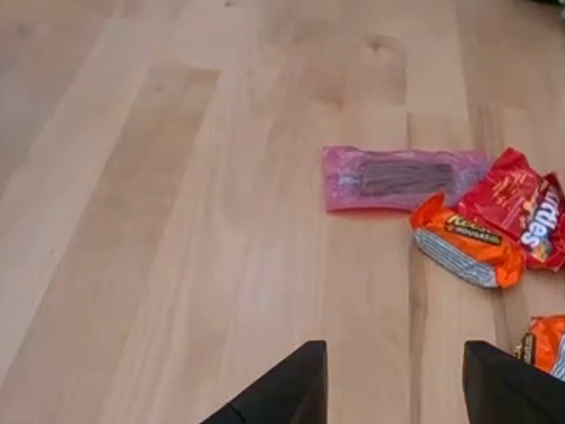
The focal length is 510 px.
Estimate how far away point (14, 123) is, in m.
0.31
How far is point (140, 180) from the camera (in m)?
0.30
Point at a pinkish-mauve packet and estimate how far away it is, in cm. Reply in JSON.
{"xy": [374, 179], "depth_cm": 32.4}
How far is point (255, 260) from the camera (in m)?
0.28
